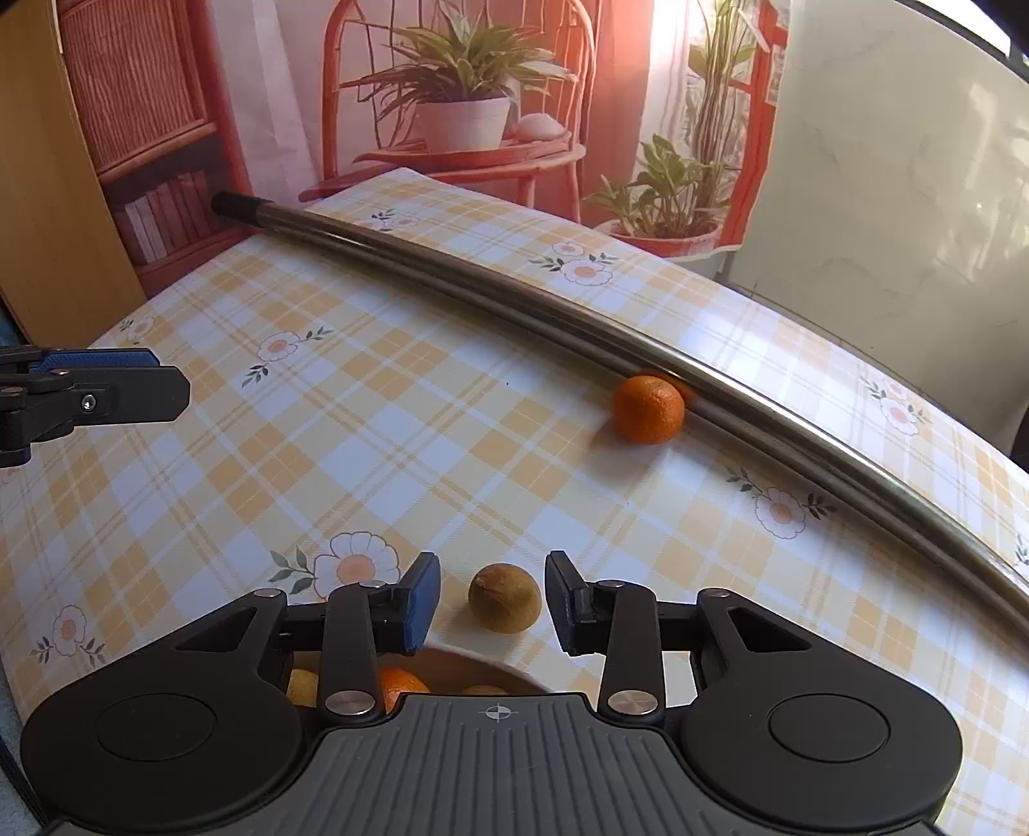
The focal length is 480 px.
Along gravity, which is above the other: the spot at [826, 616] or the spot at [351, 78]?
the spot at [351, 78]
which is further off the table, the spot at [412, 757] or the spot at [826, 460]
the spot at [412, 757]
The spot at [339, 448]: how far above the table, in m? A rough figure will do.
0.00 meters
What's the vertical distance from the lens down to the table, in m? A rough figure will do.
0.19 meters
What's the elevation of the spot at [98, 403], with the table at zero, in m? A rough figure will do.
0.11 meters
